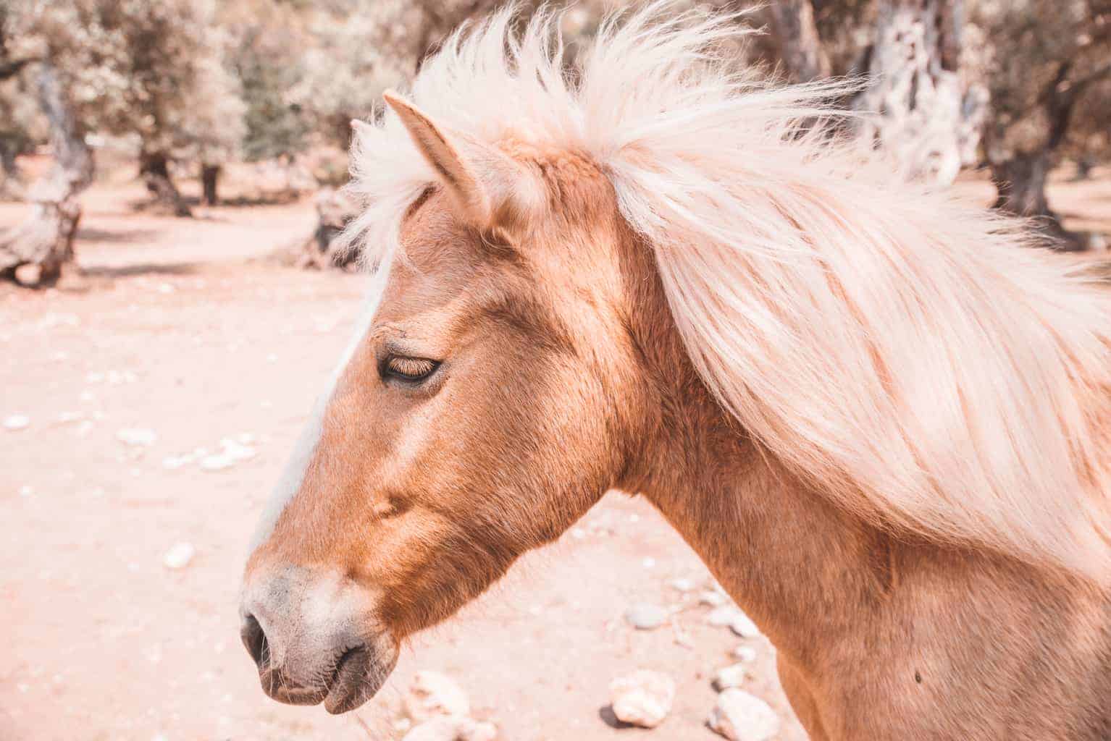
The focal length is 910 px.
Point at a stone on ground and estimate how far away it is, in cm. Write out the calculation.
Pixel: (434, 697)
Opposite edges: (405, 697), (466, 697)
Apparent size = 466 − 405 = 61 px
Physical size ≈ 9.0 cm
Depth = focal length × physical size ÷ apparent size = 910 × 9.0 ÷ 61 = 134.3 cm
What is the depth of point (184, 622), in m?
1.584
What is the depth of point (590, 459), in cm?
79.5
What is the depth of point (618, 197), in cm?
77.0
